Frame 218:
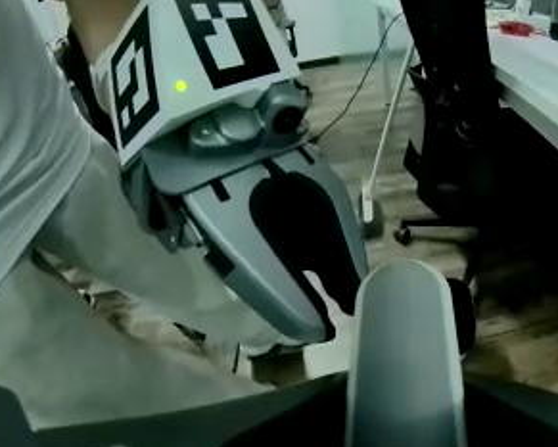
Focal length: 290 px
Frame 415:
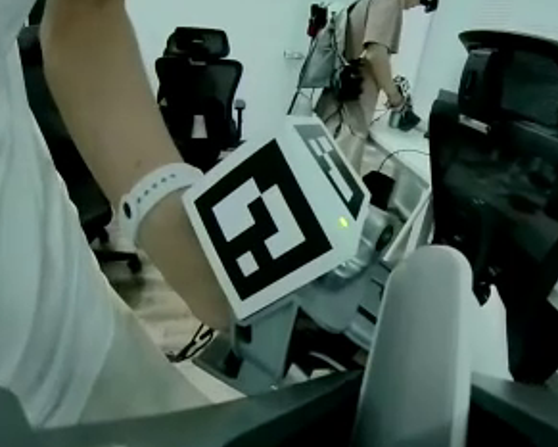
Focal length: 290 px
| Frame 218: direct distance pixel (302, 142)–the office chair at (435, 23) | 0.55 m |
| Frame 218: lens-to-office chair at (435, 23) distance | 0.48 m |
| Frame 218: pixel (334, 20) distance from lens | 2.64 m |
